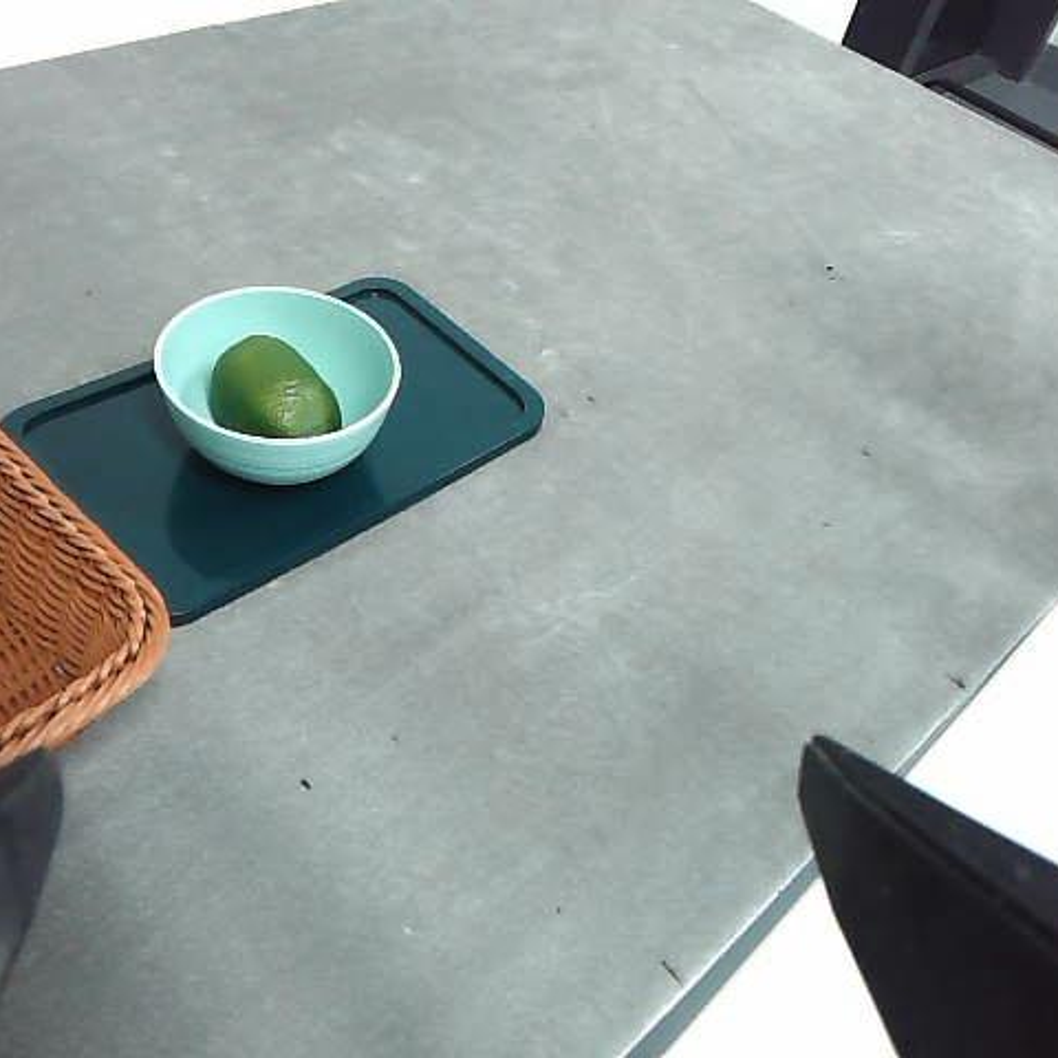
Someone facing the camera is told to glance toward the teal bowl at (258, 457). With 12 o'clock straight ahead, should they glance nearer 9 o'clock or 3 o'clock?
3 o'clock
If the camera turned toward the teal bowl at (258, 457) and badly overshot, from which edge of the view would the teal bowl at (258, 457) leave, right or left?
Right
